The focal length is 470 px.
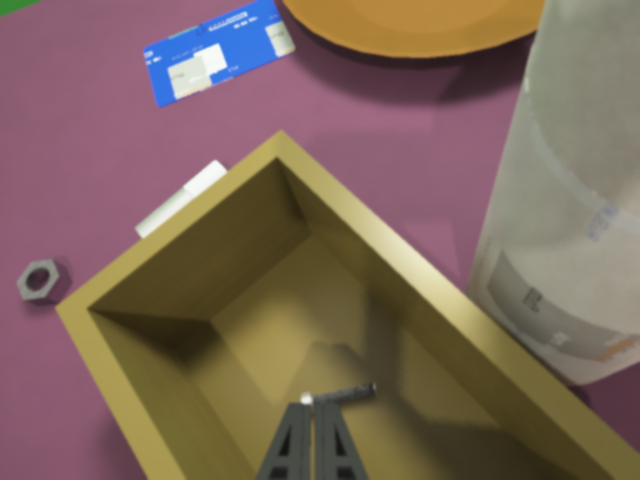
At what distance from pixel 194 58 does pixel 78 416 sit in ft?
0.666

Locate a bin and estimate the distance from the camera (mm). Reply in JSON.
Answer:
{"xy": [316, 321], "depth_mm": 195}

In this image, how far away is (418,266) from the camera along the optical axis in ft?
0.436

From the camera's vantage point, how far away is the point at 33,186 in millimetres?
262

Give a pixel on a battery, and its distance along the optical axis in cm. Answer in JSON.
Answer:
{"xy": [181, 198], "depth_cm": 22.1}

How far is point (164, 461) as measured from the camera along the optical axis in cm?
12.3

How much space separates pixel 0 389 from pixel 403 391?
0.179 metres

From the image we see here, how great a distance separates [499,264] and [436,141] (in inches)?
4.49

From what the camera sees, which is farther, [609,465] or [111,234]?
[111,234]

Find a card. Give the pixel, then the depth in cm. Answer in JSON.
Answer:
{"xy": [216, 51], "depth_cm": 28.0}

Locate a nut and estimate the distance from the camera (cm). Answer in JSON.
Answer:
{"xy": [38, 279], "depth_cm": 22.9}

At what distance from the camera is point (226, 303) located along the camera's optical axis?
0.203m

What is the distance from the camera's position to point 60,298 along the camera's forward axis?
22.5 centimetres

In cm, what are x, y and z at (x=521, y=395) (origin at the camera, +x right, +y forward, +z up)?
(5.1, 11.8, -3.9)

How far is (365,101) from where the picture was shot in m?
0.244

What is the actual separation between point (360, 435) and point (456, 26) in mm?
208

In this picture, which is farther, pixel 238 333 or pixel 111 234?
pixel 111 234

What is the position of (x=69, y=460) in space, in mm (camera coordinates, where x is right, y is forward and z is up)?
(-103, 192, -90)

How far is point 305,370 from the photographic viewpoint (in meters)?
0.187

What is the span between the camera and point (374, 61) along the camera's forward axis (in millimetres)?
254

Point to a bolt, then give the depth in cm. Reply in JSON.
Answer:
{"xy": [339, 395], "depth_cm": 17.5}
